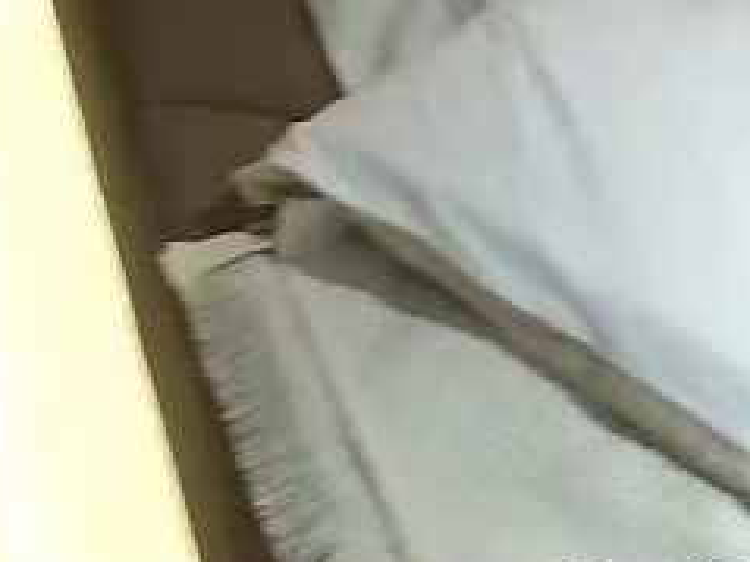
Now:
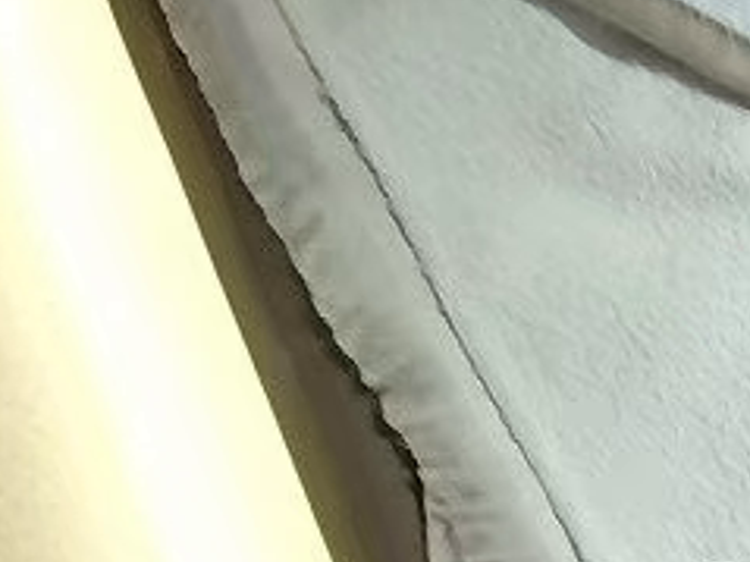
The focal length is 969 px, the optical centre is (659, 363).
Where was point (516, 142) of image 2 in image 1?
[516, 499]
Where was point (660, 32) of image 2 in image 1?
[654, 421]
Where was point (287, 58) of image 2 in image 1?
[313, 400]
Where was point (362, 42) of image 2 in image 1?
[386, 395]
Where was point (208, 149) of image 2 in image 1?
[214, 467]
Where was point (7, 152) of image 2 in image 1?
out of view
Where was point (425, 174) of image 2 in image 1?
[430, 521]
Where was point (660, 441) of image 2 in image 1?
out of view
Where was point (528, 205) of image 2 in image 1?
[522, 559]
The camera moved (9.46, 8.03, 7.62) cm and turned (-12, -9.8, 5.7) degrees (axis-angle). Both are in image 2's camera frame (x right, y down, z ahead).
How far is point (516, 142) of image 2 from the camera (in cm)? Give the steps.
In image 1: (516, 499)
Lens distortion: small
Without the rotation = (516, 499) rotated by (12, 9.8, -5.7) degrees = (687, 300)
Parallax in x = 687 − 516 = 171 px
Pixels from centre = 687 − 659 = 28 px
Depth = (focal length × move right − pixels from centre × move ahead) ÷ parallax = (969 × 9.46 − 28 × 7.62) ÷ 171 = (9166.74 − 213.36) ÷ 171 = 8953.38 ÷ 171 = 52.4 cm
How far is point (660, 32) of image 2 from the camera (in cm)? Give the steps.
In image 1: (654, 421)
Lens distortion: small
Without the rotation = (654, 421) rotated by (12, 9.8, -5.7) degrees = (818, 208)
Parallax in y = 208 − 32 = 176 px
Pixels from centre = 208 − 363 = -155 px
Depth = (focal length × move down − pixels from centre × move ahead) ÷ parallax = (969 × 8.03 − (-155) × 7.62) ÷ 176 = (7781.07 − (-1181.1)) ÷ 176 = 8962.17 ÷ 176 = 50.9 cm
